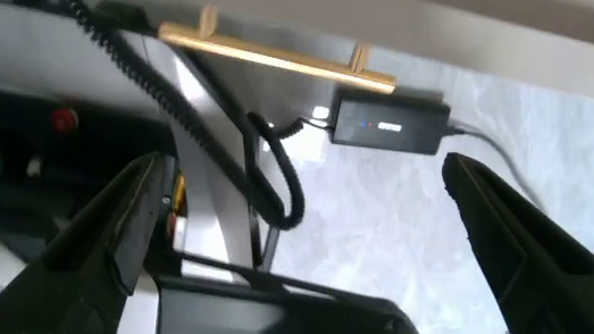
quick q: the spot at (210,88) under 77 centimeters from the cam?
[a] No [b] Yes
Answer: b
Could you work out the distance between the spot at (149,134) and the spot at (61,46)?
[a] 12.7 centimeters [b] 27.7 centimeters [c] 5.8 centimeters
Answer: a
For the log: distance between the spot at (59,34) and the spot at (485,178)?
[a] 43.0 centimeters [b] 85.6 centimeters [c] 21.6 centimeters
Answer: a
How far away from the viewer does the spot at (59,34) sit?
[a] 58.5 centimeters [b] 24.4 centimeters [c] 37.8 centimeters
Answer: c
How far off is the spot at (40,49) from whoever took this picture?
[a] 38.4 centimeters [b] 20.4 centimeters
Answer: a
